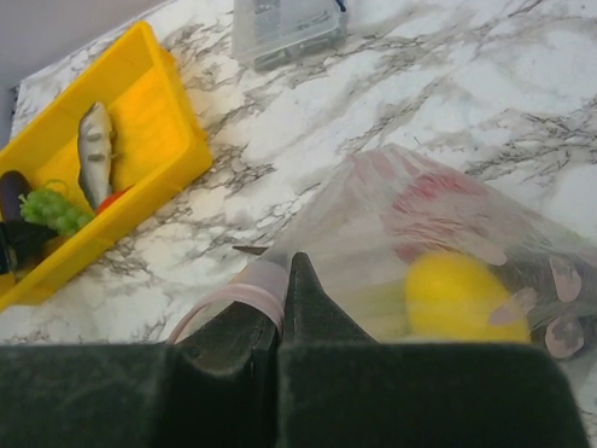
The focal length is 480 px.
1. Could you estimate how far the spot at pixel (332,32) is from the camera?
Roughly 20.1in.
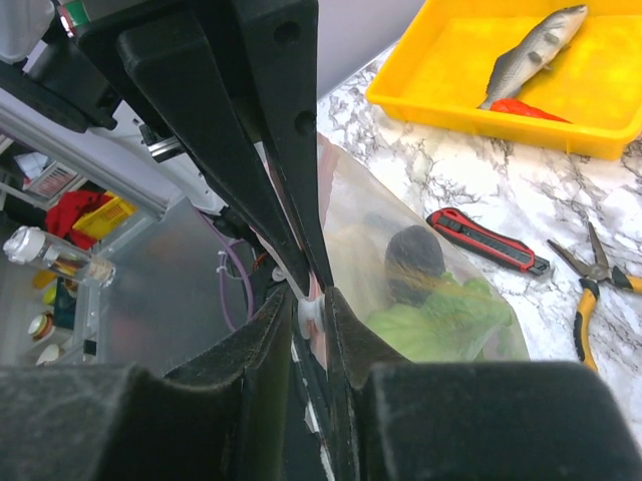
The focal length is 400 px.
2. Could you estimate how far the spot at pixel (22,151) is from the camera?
Roughly 85.4in.
